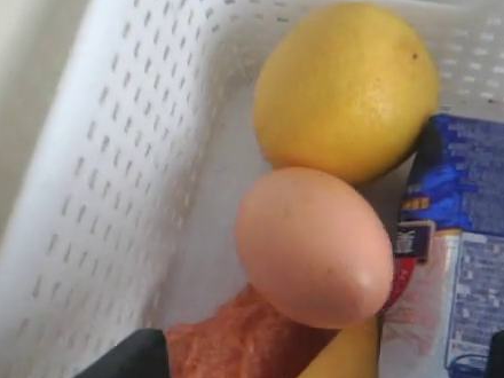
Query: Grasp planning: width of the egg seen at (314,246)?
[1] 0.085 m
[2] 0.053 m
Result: [2] 0.053 m
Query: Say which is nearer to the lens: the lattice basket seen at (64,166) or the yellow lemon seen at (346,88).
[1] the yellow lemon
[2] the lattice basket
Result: [2] the lattice basket
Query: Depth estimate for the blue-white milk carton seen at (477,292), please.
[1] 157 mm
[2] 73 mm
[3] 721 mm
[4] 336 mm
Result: [1] 157 mm
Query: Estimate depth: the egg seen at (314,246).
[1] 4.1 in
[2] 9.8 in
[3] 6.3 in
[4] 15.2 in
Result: [3] 6.3 in
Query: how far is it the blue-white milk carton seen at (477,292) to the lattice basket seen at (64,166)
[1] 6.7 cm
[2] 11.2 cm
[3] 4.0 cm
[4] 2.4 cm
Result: [2] 11.2 cm
